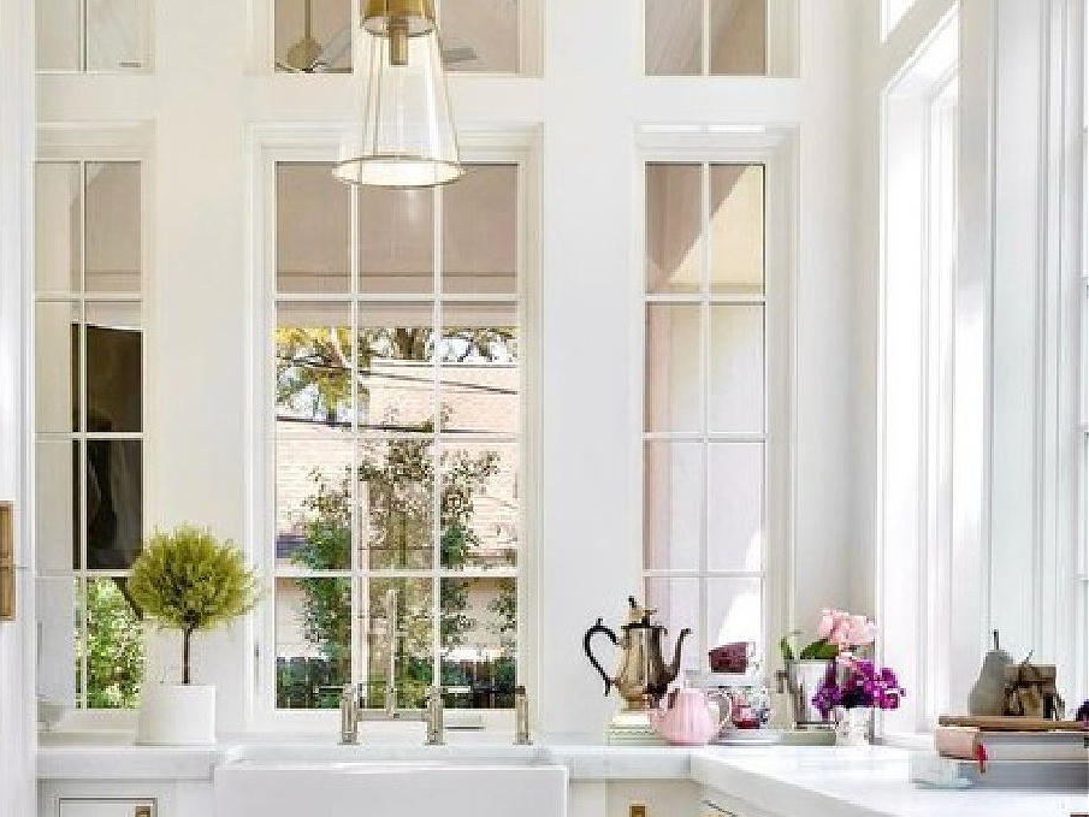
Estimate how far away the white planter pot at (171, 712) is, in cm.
436.3
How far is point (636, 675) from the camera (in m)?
4.46
